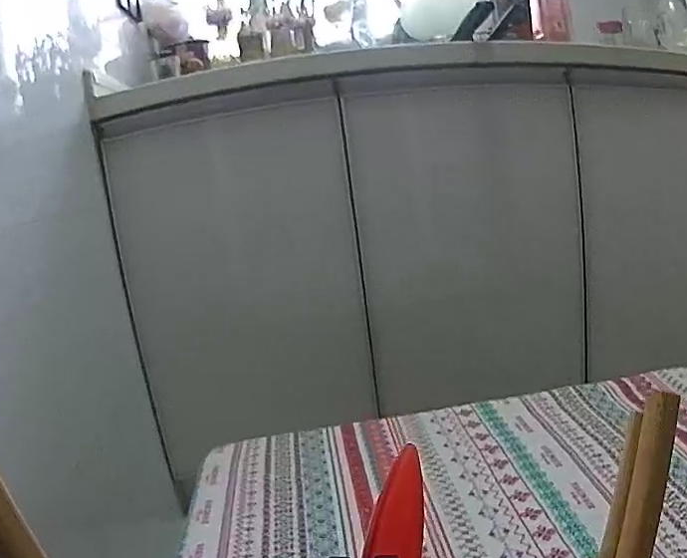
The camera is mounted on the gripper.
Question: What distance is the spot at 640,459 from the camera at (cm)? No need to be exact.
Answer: 12 cm or so.

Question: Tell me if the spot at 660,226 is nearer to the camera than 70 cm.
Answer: No.

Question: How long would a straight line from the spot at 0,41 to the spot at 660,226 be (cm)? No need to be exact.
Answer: That's roughly 110 cm.

